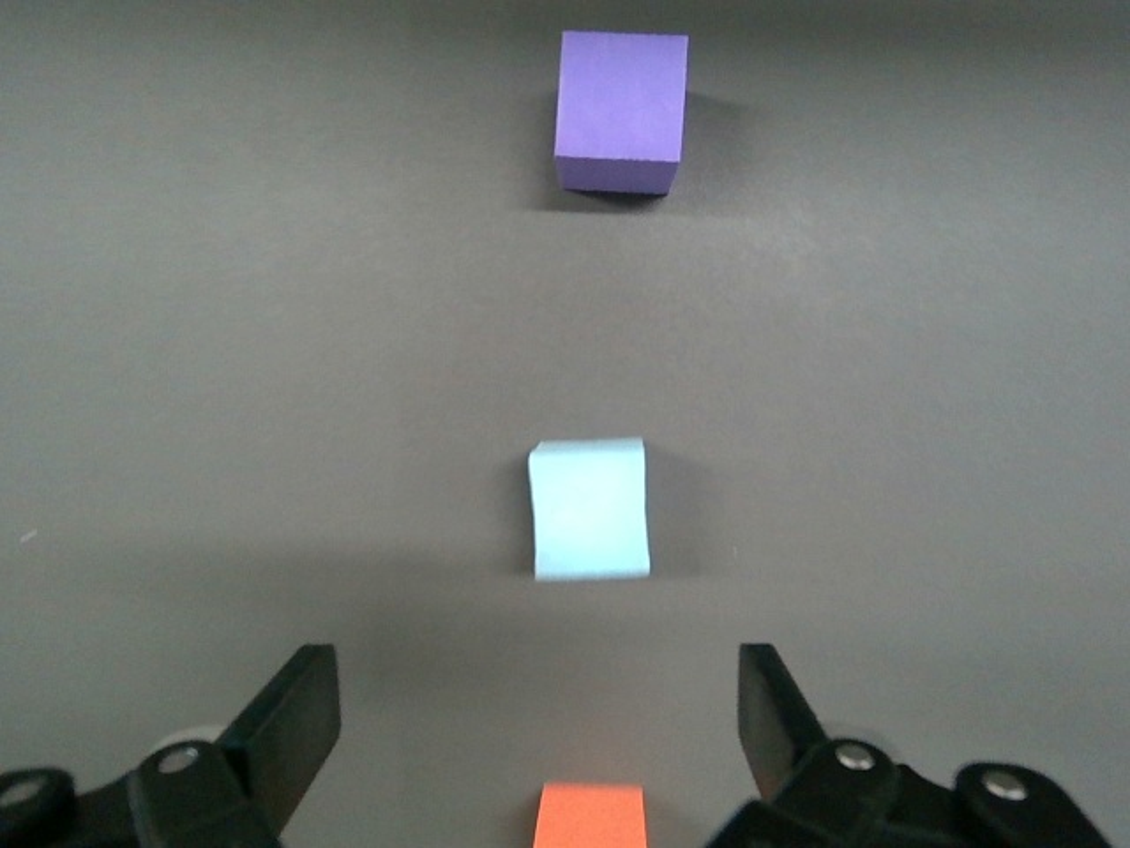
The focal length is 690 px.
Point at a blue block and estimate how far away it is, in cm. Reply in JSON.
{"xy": [592, 509], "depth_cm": 34.8}
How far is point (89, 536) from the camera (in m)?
0.42
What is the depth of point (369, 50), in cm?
39.0
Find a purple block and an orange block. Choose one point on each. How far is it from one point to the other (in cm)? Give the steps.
Purple block: pixel (618, 110), depth: about 32.9 cm
Orange block: pixel (592, 818), depth: about 38.4 cm
Difference across the image: about 37.5 cm
Depth difference = 38.4 - 32.9 = 5.5 cm
Straight-line distance = sqrt(difference across the image^2 + depth difference^2) = sqrt(37.5^2 + 5.5^2) = 37.9 cm
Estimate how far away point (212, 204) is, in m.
0.40
